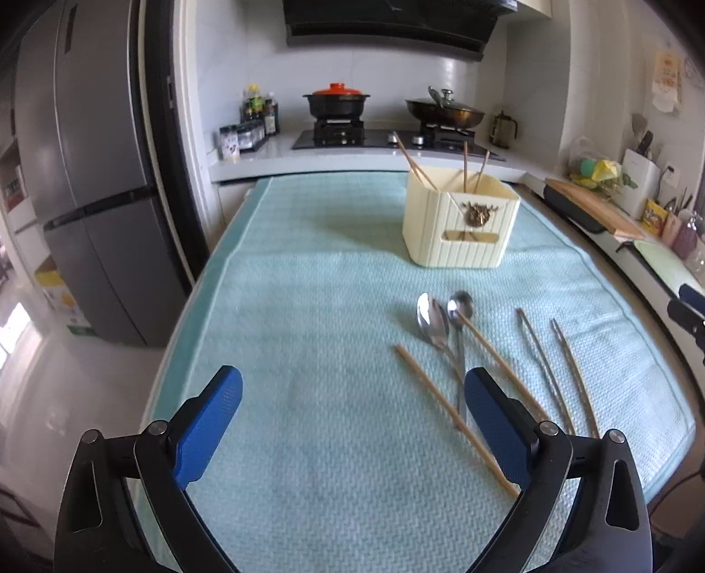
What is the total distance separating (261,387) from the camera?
260 millimetres

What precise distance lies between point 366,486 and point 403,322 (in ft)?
0.65

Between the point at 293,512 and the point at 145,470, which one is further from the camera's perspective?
the point at 293,512

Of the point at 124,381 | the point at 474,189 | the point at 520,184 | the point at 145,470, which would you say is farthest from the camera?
the point at 124,381

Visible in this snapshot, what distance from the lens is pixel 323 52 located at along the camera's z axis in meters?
0.91

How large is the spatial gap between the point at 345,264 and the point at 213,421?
34.9 cm

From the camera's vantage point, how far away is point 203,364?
0.28 meters

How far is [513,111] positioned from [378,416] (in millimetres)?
1458

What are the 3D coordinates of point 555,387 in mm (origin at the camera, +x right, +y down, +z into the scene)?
(237, 117, 245)

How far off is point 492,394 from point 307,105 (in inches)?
53.02

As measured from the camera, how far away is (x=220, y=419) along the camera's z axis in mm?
86

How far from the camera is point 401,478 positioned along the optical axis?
7.52 inches

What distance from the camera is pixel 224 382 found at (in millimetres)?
93

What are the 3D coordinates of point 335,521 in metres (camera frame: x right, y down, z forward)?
(-0.014, 0.185, 0.161)

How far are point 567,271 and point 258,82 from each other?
135.2cm

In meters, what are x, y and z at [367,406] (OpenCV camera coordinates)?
(0.014, 0.115, 0.248)

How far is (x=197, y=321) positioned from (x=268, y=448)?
0.650 feet

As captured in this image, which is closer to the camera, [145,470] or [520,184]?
[145,470]

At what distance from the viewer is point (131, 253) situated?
30.77 inches

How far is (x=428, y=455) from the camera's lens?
0.21 m

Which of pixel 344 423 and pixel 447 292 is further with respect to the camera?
pixel 447 292

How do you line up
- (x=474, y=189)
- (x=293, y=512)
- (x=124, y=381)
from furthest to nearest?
(x=124, y=381)
(x=474, y=189)
(x=293, y=512)

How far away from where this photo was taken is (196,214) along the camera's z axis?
72.6 centimetres
